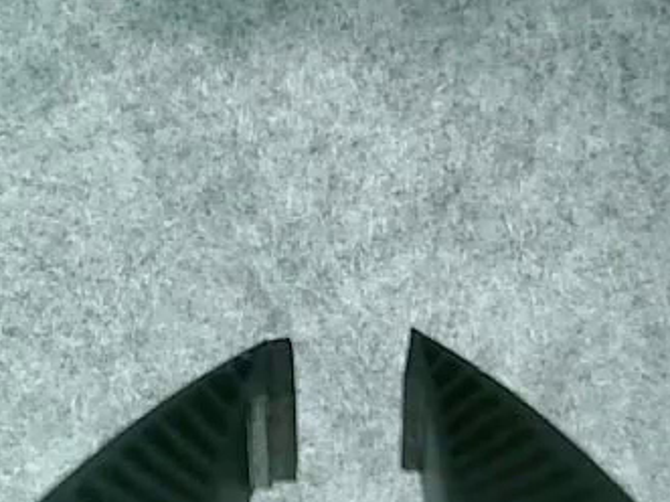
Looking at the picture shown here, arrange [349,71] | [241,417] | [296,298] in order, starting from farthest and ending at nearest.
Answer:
1. [296,298]
2. [349,71]
3. [241,417]

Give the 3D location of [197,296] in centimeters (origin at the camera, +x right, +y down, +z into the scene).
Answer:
(-2.8, 0.9, 18.8)

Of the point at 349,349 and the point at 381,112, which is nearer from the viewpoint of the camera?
the point at 381,112

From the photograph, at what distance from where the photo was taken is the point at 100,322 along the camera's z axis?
0.192 m

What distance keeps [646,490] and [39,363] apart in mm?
136

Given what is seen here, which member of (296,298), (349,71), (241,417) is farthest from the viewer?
(296,298)

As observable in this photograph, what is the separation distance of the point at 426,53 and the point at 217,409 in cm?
8.2

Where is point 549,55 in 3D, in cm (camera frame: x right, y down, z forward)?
(4.0, -3.6, 16.7)

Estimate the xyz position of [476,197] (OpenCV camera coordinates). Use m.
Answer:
(0.028, -0.011, 0.179)

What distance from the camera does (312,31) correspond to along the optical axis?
0.541ft

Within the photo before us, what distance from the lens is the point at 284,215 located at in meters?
0.181

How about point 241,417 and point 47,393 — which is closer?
point 241,417

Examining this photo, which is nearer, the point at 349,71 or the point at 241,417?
the point at 241,417

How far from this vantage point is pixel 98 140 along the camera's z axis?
0.174 m

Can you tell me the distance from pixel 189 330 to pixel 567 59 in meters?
0.093

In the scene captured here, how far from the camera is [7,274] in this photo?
0.187 meters

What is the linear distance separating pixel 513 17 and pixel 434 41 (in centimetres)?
1.5

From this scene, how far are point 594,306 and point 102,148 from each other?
0.340 ft

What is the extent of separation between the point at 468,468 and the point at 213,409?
3.3 centimetres

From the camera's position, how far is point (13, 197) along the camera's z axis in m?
0.179

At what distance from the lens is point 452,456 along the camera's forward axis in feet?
0.350

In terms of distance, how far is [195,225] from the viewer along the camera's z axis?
182mm

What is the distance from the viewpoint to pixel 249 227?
0.597 feet
